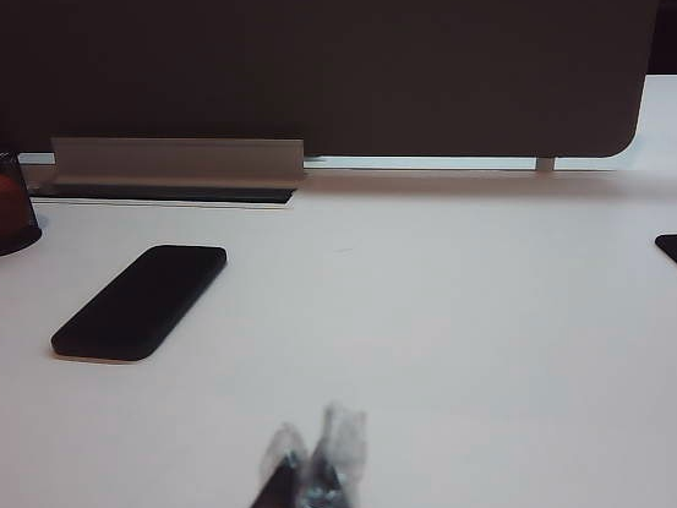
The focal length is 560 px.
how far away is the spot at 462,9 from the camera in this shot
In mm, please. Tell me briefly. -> In this image, the depth of the spot at 462,9 is roughly 658 millimeters.
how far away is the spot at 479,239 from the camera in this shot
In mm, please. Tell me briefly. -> In this image, the depth of the spot at 479,239 is roughly 573 millimeters.
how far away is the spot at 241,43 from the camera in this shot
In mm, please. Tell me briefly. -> In this image, the depth of the spot at 241,43 is roughly 731 millimeters.
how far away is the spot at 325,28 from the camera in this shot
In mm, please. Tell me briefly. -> In this image, the depth of the spot at 325,28 is roughly 700 millimeters.
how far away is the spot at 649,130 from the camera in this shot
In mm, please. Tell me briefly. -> In this image, the depth of the spot at 649,130 is roughly 905 millimeters.
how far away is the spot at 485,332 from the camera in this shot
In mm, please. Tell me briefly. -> In this image, the depth of the spot at 485,332 is roughly 423 millimeters.
